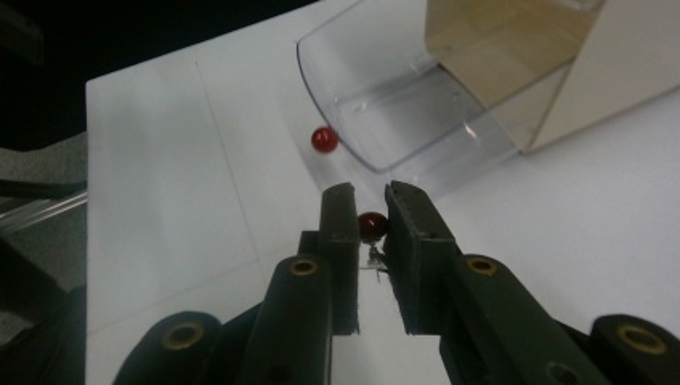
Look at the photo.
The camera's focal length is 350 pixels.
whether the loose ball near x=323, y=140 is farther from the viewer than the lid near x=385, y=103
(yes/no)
no

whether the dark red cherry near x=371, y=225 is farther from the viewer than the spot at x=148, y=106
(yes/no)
no

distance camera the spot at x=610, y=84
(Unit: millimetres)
179 millimetres

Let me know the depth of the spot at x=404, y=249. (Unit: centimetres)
8.0 centimetres

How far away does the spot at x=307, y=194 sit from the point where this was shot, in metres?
0.231 metres

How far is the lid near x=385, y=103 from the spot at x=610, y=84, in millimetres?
136 millimetres

